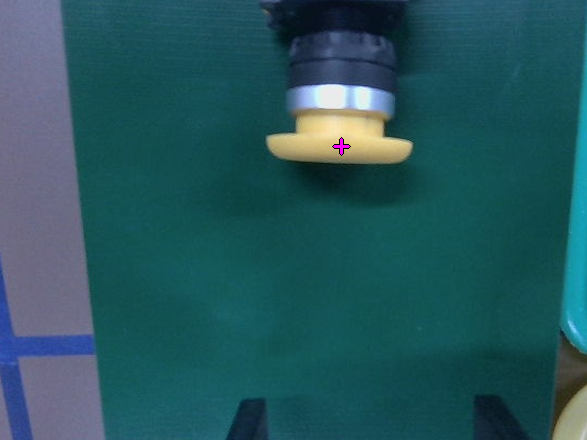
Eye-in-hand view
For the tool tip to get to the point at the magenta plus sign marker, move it zero inches left, three inches up and one inch back.
